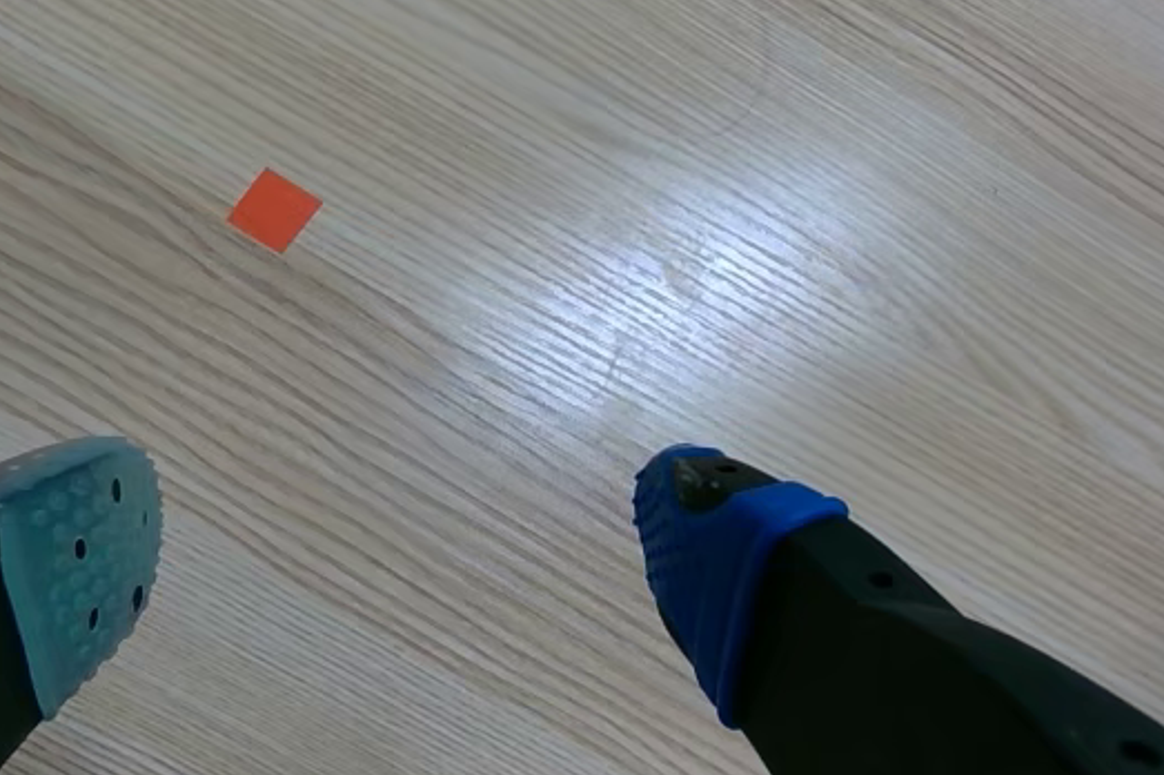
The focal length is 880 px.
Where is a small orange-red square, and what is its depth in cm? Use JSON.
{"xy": [274, 210], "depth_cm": 25.4}
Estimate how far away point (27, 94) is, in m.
0.247
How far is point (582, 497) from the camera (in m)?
0.255
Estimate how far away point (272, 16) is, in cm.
26.4
